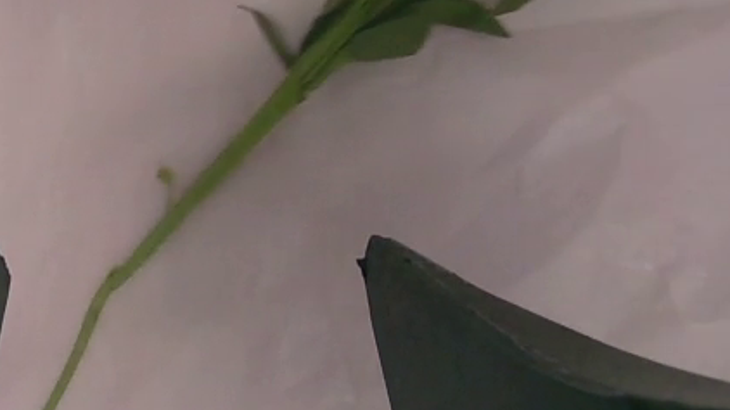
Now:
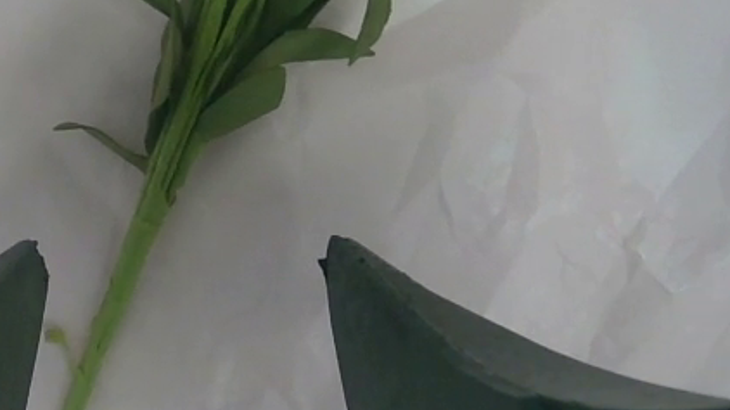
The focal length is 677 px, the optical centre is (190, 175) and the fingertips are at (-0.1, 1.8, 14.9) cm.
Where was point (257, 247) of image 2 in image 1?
[350, 166]
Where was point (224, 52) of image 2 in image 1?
out of view
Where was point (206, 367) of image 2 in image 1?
[271, 247]
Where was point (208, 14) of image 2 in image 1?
out of view
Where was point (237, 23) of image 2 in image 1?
out of view
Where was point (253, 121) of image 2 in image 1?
[389, 60]
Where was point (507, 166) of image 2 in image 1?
[584, 174]
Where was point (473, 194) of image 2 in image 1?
[545, 186]
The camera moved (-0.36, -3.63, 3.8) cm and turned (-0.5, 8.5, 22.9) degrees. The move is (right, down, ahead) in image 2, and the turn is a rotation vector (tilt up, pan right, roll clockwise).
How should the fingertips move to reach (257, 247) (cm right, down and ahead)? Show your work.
In image 1: (350, 166)
Lens distortion: small
With the camera's turn undone = (350, 166) rotated by (0.5, -8.5, -22.9) degrees = (233, 120)
Parallax in y = 120 - 247 = -127 px
Pixels from centre = 120 - 175 = -55 px
Depth = (focal length · move down - pixels from centre · move ahead) / parallax = (677 · (-3.63) - (-55) · 3.8) / (-127) = (-2457.51 - (-209)) / (-127) = -2248.51 / (-127) = 17.7 cm
Right of the camera = (x - centre x) · depth / focal length = (257 - 190) · 17.7 / 677 = 1.8 cm
Down from the camera = (y - centre y) · depth / focal length = (247 - 175) · 17.7 / 677 = 1.9 cm
From the fingertips = (right, down, depth) - fingertips = (1.8, 1.9, 17.7) - (-0.1, 1.8, 14.9) = (1.9, 0.1, 2.8) cm
Between the fingers? no
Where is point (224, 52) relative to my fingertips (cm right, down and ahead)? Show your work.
In image 1: out of view, so can't triangulate
Depth by eye ≈ 15.6 cm
Right of the camera = (x - centre x) · depth / focal length = (224 - 190) · 15.6 / 677 = 0.8 cm
Down from the camera = (y - centre y) · depth / focal length = (52 - 175) · 15.6 / 677 = -2.8 cm
From the fingertips = (right, down, depth) - fingertips = (0.8, -2.8, 15.6) - (-0.1, 1.8, 14.9) = (0.9, -4.6, 0.7) cm
Between the fingers? no
